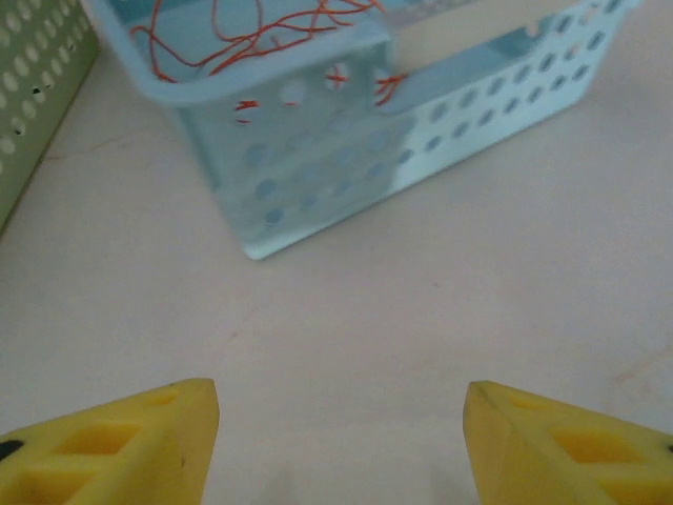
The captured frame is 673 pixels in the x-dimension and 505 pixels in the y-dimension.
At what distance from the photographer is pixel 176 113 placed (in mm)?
106

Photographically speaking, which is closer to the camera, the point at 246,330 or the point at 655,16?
the point at 246,330

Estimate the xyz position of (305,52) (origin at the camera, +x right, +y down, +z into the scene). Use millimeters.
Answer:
(-7, -50, 103)

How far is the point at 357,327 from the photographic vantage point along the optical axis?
149 millimetres

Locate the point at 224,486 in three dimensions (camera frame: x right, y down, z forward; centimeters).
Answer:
(-3.2, 6.9, 12.1)

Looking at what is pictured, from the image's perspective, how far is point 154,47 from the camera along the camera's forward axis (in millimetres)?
282

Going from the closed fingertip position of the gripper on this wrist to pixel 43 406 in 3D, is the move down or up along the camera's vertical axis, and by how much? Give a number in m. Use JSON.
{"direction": "down", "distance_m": 0.019}

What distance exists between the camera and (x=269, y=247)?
6.50 inches

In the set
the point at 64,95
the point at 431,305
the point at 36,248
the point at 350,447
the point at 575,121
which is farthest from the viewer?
the point at 64,95

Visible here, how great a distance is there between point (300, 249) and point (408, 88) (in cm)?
12.1

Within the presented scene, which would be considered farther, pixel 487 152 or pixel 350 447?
pixel 487 152

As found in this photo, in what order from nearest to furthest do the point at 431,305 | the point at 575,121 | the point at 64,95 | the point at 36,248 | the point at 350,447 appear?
the point at 350,447
the point at 431,305
the point at 36,248
the point at 575,121
the point at 64,95

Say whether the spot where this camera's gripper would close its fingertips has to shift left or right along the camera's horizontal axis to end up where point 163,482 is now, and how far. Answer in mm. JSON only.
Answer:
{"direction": "left", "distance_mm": 30}

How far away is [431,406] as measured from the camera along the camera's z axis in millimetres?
130

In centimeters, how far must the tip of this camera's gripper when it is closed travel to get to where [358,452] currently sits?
4.0

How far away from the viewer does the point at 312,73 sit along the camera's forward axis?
0.109 m

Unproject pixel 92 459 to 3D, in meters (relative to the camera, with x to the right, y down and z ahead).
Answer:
(-0.036, 0.031, 0.061)

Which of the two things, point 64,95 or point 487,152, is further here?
point 64,95

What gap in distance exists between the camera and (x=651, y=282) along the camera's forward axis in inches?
5.89

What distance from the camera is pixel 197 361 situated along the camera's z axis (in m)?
0.146

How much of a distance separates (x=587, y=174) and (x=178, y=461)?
0.194 metres

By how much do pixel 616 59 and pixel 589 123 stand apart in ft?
0.224

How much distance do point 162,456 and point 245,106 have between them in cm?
8.3

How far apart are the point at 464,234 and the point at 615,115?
0.115 m

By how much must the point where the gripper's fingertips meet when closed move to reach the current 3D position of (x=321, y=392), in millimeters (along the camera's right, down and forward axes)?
(-6, 12, 42)

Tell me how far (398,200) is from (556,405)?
120 millimetres

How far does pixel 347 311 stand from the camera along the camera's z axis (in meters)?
0.153
